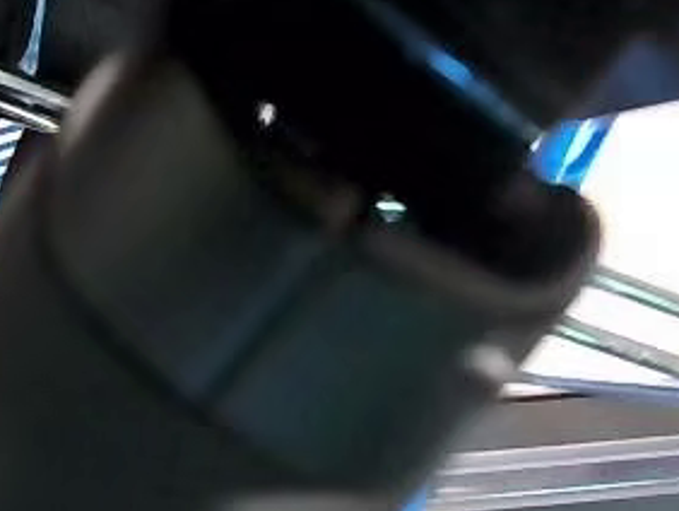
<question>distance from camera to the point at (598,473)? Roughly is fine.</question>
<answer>64 centimeters</answer>
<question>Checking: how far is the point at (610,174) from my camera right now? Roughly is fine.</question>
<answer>62 centimeters</answer>
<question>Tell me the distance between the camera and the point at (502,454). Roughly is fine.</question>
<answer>65 centimeters</answer>
